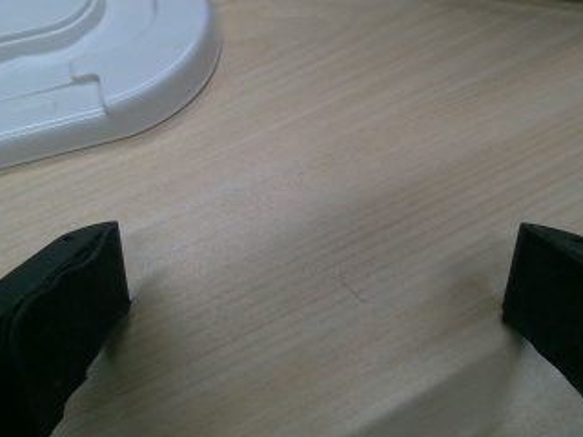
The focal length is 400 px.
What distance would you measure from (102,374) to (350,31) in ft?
0.45

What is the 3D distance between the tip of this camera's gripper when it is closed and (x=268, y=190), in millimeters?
21

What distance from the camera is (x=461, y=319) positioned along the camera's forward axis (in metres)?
0.10

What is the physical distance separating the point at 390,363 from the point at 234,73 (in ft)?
0.34

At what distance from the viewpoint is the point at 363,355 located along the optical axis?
97 millimetres

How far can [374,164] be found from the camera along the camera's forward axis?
0.12 m

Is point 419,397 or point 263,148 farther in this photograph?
point 263,148

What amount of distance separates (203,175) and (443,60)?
94mm

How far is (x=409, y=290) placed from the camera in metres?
0.10

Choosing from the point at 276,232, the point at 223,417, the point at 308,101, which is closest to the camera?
the point at 223,417

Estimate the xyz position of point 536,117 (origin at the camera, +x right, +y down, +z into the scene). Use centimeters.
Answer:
(8.0, -3.3, 13.1)

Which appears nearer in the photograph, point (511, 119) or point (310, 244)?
point (310, 244)

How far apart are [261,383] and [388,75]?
0.11 m

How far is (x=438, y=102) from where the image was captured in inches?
5.22

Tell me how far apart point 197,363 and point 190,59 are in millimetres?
91

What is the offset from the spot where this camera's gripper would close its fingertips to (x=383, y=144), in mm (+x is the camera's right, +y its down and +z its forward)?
(22, -31, 11)

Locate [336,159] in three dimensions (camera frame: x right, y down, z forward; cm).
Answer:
(1.4, -1.8, 12.2)

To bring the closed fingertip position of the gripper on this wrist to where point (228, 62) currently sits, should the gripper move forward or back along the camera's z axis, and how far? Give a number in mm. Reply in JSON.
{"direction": "forward", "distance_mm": 25}

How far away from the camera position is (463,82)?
5.38 inches

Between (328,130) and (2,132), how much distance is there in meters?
0.10

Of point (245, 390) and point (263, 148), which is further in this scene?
point (263, 148)

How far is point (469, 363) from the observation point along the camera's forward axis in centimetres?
9.7

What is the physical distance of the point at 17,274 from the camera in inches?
2.56

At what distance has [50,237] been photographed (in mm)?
109

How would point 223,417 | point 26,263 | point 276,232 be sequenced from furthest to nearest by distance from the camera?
point 276,232 > point 223,417 > point 26,263

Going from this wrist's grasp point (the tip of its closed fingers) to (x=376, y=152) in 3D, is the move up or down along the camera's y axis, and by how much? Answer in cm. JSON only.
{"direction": "up", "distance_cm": 2.8}

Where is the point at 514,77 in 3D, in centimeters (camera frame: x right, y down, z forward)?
(7.7, -4.9, 13.8)
